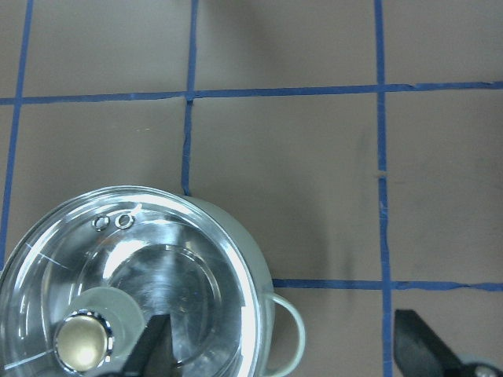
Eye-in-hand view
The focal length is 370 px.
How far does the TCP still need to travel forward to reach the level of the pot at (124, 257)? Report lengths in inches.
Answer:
10 in.
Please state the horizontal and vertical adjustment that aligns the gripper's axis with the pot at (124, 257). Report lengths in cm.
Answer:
Left: 16 cm; down: 5 cm.
